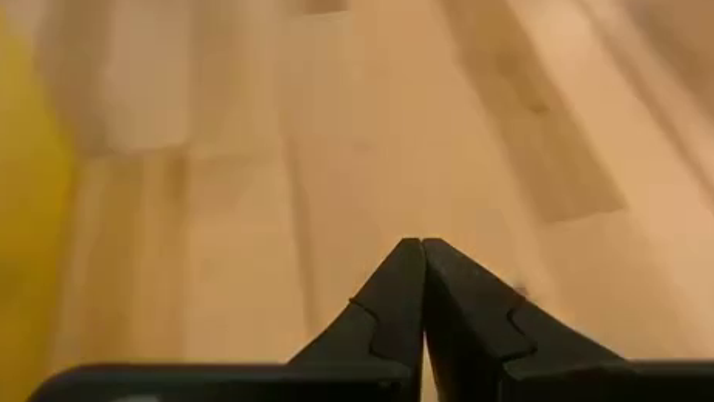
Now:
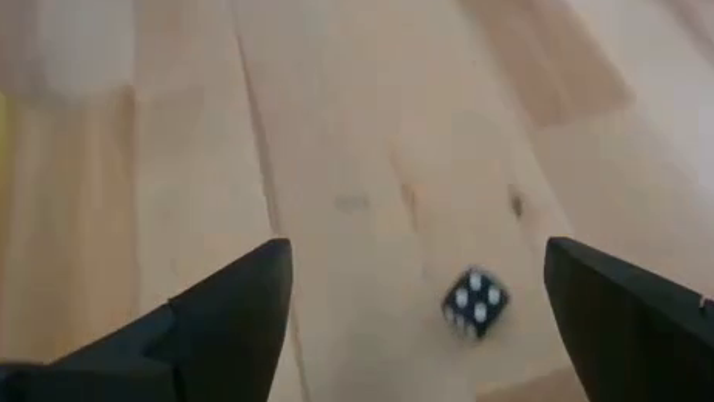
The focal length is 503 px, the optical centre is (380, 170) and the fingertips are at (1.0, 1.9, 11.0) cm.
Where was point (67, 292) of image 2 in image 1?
[120, 338]
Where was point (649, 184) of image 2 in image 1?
[638, 284]
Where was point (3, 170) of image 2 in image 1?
[65, 215]
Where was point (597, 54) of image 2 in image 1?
[595, 161]
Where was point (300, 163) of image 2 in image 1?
[333, 236]
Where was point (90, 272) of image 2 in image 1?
[142, 321]
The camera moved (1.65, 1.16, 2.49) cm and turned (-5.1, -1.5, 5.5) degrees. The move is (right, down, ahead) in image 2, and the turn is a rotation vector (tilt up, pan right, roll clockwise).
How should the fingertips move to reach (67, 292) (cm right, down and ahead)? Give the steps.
In image 1: (120, 338)
Lens distortion: small
With the camera's turn undone = (120, 338) rotated by (5.1, 1.5, -5.5) degrees = (158, 310)
Parallax in x = 158 − 67 = 91 px
Pixels from centre = 158 − 380 = -222 px
Depth = (focal length × move right − pixels from centre × move ahead) ÷ parallax = (503 × 1.65 − (-222) × 2.49) ÷ 91 = (829.95 − (-552.78)) ÷ 91 = 1382.73 ÷ 91 = 15.2 cm
Right of the camera ≈ -9.6 cm
Down from the camera ≈ 3.8 cm
Offset = (right, down, depth) − fingertips = (-9.6, 3.8, 15.2) − (1.0, 1.9, 11.0) = (-10.6, 1.9, 4.2) cm
Between the fingers? no
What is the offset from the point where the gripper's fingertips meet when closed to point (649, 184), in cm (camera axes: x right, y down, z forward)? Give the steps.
In image 1: (638, 284)
Lens distortion: small
With the camera's turn undone = (638, 284) rotated by (5.1, 1.5, -5.5) degrees = (659, 213)
Parallax in y = 213 − 184 = 29 px
Pixels from centre = 213 − 170 = 43 px
Depth = (focal length × move down − pixels from centre × move ahead) ÷ parallax = (503 × 1.16 − 43 × 2.49) ÷ 29 = (583.48 − 107.07) ÷ 29 = 476.41 ÷ 29 = 16.4 cm
Right of the camera = (x − centre x) × depth ÷ focal length = (649 − 380) × 16.4 ÷ 503 = 8.8 cm
Down from the camera = (y − centre y) × depth ÷ focal length = (184 − 170) × 16.4 ÷ 503 = 0.5 cm
Offset = (right, down, depth) − fingertips = (8.8, 0.5, 16.4) − (1.0, 1.9, 11.0) = (7.8, -1.4, 5.4) cm
Between the fingers? no
